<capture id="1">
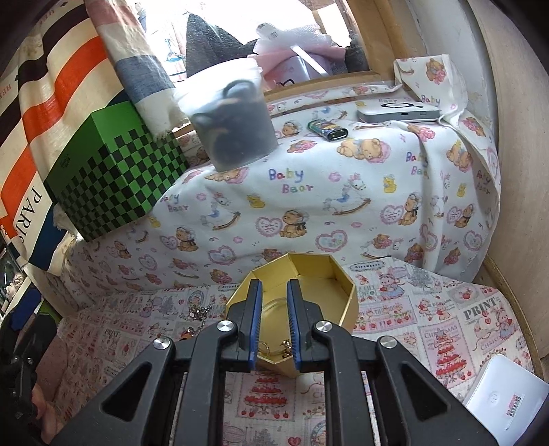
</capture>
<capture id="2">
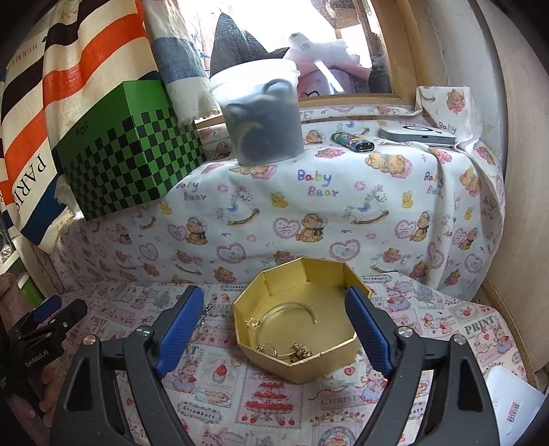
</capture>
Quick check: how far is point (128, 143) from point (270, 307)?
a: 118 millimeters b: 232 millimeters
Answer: b
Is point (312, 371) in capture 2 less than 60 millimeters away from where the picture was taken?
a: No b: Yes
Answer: a
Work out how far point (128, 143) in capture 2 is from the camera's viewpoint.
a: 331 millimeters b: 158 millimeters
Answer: b
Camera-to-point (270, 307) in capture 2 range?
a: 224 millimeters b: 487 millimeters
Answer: a
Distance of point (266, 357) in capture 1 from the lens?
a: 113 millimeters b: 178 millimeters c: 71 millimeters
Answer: b
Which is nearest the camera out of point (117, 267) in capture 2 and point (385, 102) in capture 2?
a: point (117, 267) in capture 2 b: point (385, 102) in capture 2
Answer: b
